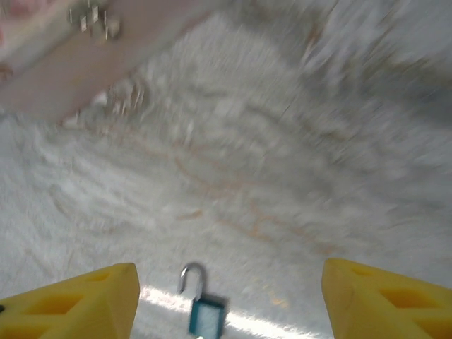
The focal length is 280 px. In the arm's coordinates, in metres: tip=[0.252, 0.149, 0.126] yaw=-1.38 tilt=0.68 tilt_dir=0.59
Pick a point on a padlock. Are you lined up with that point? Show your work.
Padlock: pixel (205, 316)
Going straight down, the gripper lands at: (275, 243)
Error right in the picture ≈ -0.054 m
Error up in the picture ≈ -0.055 m
Picture right, in the arm's axes = (cos(yaw), sin(yaw)) = (cos(-1.38), sin(-1.38)) = (0.190, -0.982)
Picture up, in the arm's axes = (-sin(yaw), cos(yaw)) = (0.982, 0.190)
Move = error right * picture right + error up * picture up = -0.054 * (0.190, -0.982) + (-0.055) * (0.982, 0.190) = (-0.064, 0.043) m
New position = tip + move = (0.252, 0.149) + (-0.064, 0.043) = (0.188, 0.192) m
Length of the move = sqrt((-0.064)^2 + 0.043^2) = 0.077 m
Lined up (within 0.02 m)? 0.077 >= 0.02, so no
